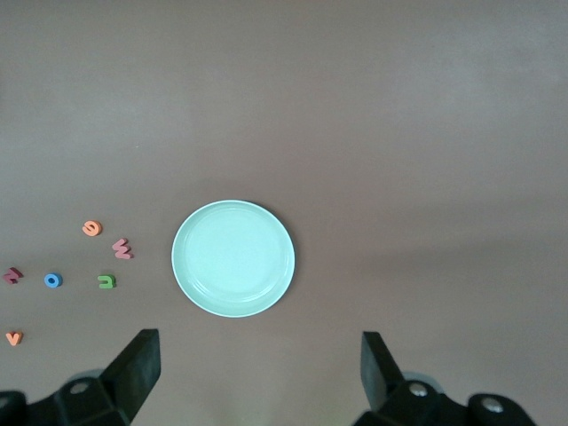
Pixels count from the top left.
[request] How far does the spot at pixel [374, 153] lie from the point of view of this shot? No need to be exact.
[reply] roughly 54 cm
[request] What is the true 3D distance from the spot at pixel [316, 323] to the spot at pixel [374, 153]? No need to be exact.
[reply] roughly 31 cm
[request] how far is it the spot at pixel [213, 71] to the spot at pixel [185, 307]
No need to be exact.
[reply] roughly 39 cm
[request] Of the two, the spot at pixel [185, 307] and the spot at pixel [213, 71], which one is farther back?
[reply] the spot at pixel [185, 307]
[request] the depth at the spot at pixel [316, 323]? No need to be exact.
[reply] roughly 60 cm
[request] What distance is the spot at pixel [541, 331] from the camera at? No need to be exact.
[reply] roughly 59 cm
